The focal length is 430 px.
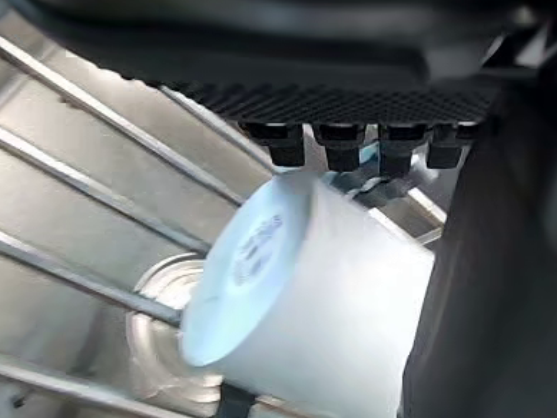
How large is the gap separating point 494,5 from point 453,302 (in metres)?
0.04

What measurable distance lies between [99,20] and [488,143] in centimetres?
4.8

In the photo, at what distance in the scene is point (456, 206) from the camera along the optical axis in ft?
0.19

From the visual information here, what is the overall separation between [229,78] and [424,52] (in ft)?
0.08

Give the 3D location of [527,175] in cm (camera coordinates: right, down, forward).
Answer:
(2.7, -0.4, 4.3)

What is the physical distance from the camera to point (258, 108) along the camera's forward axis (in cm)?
6.9

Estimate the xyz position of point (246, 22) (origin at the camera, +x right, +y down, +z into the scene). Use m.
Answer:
(-0.003, -0.020, 0.050)

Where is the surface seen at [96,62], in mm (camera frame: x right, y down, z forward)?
(-22, -18, 59)

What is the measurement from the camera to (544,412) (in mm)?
45

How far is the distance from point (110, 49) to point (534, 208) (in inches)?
2.04

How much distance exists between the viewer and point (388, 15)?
4.6 centimetres

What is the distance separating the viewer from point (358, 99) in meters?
0.06

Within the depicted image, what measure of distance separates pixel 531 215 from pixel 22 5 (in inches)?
2.40

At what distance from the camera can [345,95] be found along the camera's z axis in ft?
0.20

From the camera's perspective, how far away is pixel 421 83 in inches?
2.03

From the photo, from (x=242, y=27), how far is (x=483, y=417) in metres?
0.06

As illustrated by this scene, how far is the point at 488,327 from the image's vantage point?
0.156ft

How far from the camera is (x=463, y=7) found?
0.144 feet
